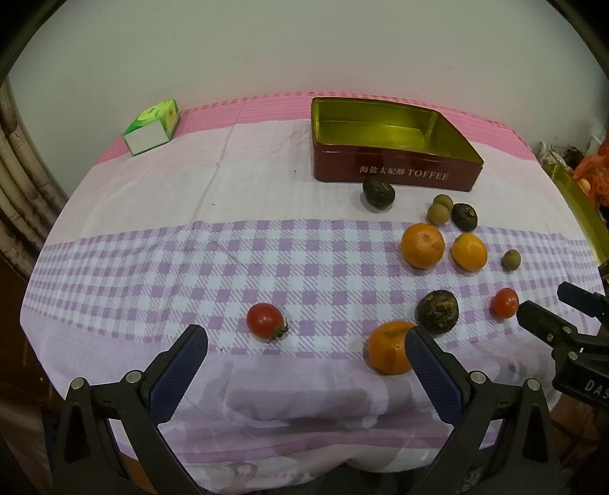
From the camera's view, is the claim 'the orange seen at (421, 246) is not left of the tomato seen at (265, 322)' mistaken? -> No.
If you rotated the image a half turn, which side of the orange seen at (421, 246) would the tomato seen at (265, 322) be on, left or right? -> Right.
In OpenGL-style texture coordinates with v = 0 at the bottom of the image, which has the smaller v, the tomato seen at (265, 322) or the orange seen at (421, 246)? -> The tomato.
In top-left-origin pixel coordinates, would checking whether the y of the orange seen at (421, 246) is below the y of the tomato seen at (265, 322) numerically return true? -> Yes.
